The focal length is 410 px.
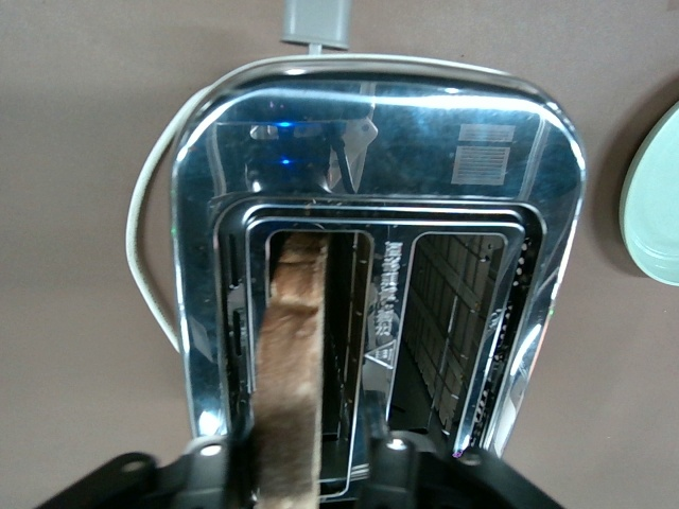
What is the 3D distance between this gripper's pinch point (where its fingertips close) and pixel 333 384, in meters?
0.034

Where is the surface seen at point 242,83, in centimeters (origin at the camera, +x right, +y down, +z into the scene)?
(-3.0, -5.2, 12.1)

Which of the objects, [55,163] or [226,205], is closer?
[226,205]

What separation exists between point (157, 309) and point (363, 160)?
0.270 meters

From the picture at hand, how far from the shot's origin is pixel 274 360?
121 mm

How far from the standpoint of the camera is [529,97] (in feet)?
0.435

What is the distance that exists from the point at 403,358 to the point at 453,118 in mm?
146

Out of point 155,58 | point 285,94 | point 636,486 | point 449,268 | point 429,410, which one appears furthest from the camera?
point 636,486

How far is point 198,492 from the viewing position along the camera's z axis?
91 mm

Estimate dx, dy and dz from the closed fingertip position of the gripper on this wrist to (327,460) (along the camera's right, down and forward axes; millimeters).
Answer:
(3, 34, 32)

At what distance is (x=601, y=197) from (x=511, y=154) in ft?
0.919

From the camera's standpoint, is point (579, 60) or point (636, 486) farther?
point (636, 486)

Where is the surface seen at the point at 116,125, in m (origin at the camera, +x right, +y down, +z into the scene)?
(-0.155, -0.091, 0.278)

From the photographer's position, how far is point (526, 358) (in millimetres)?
180

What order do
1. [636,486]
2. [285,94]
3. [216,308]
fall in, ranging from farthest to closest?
[636,486] > [216,308] > [285,94]

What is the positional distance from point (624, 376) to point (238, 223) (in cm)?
50.2

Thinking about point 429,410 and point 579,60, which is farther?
point 579,60

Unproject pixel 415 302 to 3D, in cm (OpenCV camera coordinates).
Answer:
(4.0, 2.4, 22.5)

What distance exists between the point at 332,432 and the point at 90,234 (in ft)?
0.784

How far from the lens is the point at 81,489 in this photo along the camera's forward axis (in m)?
0.099

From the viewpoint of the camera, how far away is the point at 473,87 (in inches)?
5.06

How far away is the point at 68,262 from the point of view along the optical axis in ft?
1.027

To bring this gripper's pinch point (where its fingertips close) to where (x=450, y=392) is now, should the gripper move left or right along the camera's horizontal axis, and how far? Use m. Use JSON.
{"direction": "right", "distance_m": 0.062}

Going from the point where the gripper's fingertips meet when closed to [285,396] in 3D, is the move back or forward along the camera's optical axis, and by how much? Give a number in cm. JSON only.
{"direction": "back", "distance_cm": 4.8}

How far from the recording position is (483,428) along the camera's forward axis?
0.195m

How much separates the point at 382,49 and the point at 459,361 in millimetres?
217

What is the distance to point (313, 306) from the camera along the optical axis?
13.9cm
